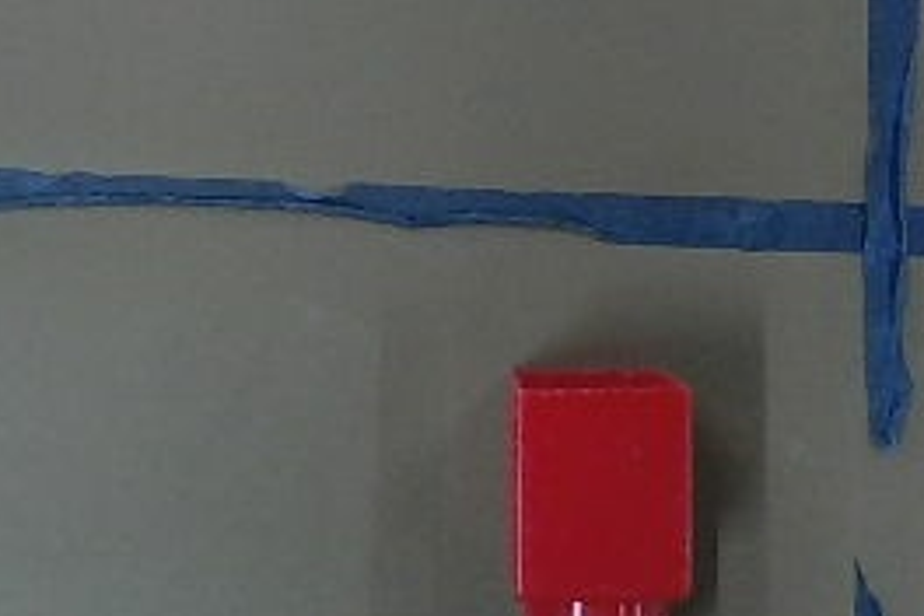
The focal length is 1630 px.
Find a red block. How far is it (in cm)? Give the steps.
Position in the image: (603, 439)
Opposite edges: (516, 537), (691, 537)
Apparent size = 691 − 516 = 175 px
Real size ≈ 3.0 cm
Depth = focal length × real size / apparent size = 1630 × 3.0 / 175 = 27.9 cm
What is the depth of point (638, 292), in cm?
31.8
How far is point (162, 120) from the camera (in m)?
0.32
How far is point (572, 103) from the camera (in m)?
0.32
